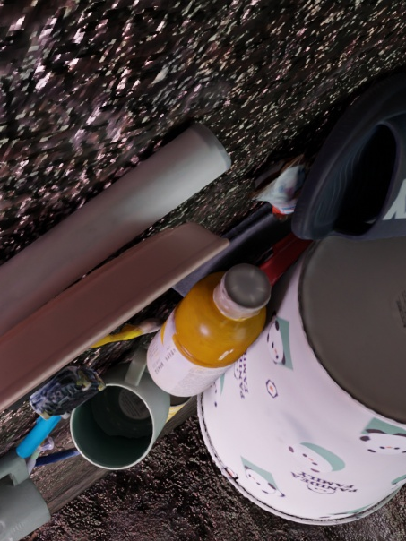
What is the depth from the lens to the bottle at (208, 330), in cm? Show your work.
Edges: (261, 269), (158, 387)
Physical size across the line of sight ≈ 12.9 cm
Size in the image = √((261 − 158)² + (387 − 269)²) = 157 px
Focal length ≈ 820 px
Distance = focal length × physical size / size in the image = 820 × 12.9 / 157 = 67.4 cm
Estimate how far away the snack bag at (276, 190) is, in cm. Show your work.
Edges: (300, 153), (280, 218)
Physical size across the line of sight ≈ 4.6 cm
Size in the image = √((300 − 280)² + (218 − 153)²) = 68 px
Distance = focal length × physical size / size in the image = 820 × 4.6 / 68 = 55.5 cm
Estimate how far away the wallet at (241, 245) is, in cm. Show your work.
Edges: (269, 206), (180, 295)
Physical size across the line of sight ≈ 10.2 cm
Size in the image = √((269 − 180)² + (295 − 206)²) = 126 px
Distance = focal length × physical size / size in the image = 820 × 10.2 / 126 = 66.4 cm
